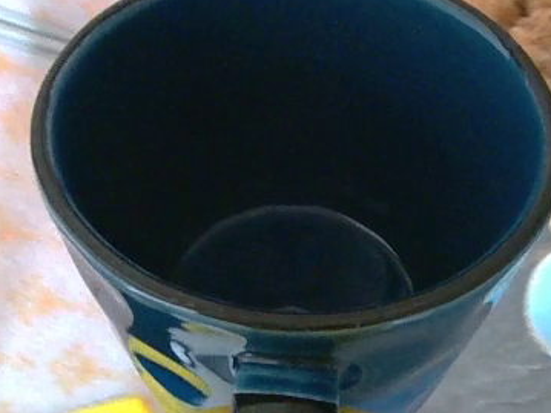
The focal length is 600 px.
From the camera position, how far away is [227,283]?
16.1 cm

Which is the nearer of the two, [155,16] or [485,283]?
[485,283]

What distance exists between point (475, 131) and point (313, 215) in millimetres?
59

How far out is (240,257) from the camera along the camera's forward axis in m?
0.165

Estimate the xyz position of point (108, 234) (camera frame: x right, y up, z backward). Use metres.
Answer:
(-0.036, -0.006, -0.130)

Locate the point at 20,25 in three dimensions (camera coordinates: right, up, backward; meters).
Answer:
(-0.327, 0.233, -0.779)

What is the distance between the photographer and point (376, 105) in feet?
0.466

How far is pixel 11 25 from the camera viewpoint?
775 millimetres

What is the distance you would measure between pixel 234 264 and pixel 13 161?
66.3 centimetres

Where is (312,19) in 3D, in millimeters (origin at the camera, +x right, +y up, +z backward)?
(8, 42, -133)

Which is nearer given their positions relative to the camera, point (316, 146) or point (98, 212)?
point (98, 212)

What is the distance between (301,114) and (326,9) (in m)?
0.029

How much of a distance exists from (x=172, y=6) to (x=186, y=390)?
0.253ft

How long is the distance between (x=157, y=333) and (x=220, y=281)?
0.072 meters

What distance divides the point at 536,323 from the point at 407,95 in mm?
216

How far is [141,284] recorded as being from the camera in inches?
3.23

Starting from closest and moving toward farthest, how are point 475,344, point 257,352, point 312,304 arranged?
point 257,352, point 312,304, point 475,344

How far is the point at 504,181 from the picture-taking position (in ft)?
0.371

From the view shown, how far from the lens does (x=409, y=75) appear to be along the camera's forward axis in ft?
0.433

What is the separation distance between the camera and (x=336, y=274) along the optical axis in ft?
0.530

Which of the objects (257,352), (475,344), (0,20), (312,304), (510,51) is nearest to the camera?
(257,352)

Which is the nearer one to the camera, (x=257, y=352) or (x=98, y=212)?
(x=257, y=352)

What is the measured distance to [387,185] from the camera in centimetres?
15.4
